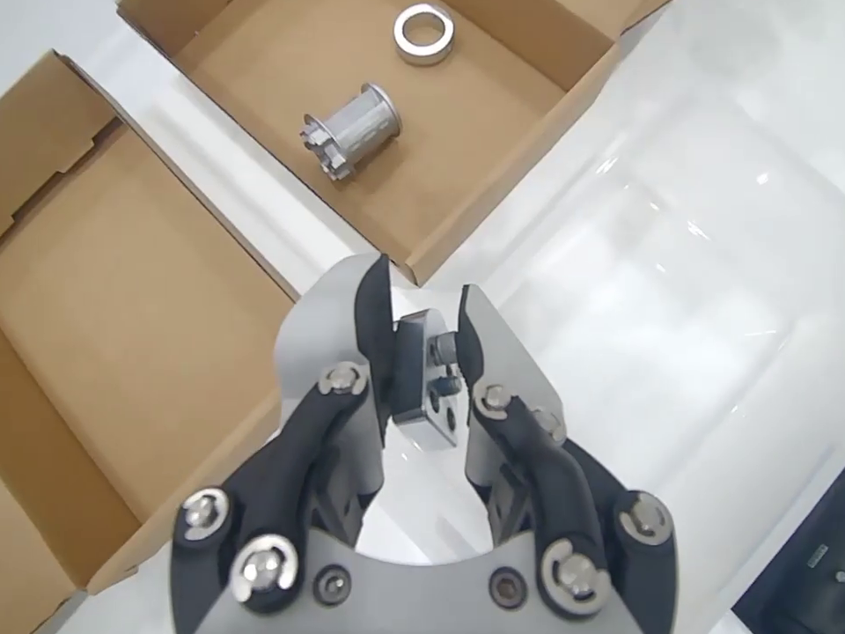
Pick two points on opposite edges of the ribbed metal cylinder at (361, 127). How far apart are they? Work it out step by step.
Real size ≈ 6.5 cm
Edges: (314, 153), (396, 110)
Apparent size = √((396 - 314)² + (153 - 110)²) = 93 px
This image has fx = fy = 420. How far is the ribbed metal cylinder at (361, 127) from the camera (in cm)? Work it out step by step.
Depth = focal length · real size / apparent size = 420 · 6.5 / 93 = 29.4 cm
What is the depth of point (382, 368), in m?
0.116
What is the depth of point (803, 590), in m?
0.508
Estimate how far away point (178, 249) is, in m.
0.330
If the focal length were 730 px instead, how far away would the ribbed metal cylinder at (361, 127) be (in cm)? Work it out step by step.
Depth = focal length · real size / apparent size = 730 · 6.5 / 93 = 51.0 cm
